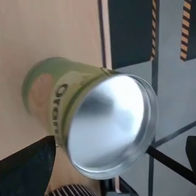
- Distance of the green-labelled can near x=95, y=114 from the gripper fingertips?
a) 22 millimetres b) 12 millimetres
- a
